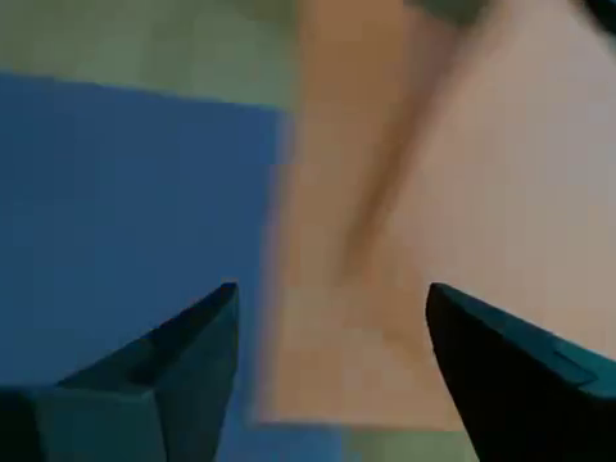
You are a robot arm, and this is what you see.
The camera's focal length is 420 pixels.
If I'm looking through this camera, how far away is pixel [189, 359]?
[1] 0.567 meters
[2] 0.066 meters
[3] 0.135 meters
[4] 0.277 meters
2
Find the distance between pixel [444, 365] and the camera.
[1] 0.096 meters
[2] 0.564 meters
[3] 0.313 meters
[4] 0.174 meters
1
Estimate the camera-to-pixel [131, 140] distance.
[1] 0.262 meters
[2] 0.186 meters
2
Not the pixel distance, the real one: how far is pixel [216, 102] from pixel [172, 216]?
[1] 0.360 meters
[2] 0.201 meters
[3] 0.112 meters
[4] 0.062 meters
4
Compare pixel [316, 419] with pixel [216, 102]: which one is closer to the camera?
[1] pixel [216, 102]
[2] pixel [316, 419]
2
